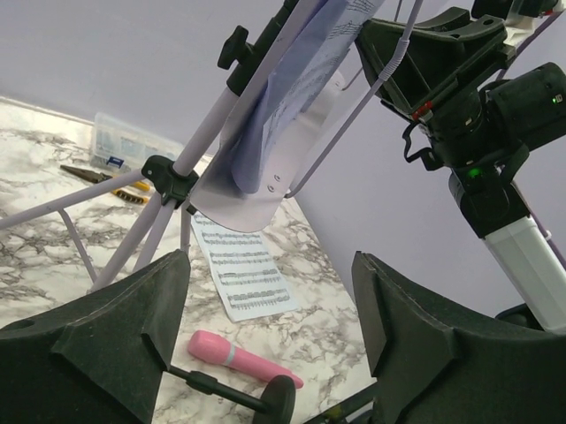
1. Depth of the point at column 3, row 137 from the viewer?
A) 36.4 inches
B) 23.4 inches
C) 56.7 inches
B) 23.4 inches
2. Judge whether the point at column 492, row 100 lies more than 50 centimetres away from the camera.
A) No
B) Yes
A) No
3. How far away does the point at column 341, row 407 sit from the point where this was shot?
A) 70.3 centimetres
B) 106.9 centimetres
A) 70.3 centimetres
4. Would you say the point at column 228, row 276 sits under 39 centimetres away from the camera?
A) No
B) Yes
A) No
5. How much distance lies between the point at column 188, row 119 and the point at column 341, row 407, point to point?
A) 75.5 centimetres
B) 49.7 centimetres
A) 75.5 centimetres
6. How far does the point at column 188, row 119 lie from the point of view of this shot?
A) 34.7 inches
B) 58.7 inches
A) 34.7 inches
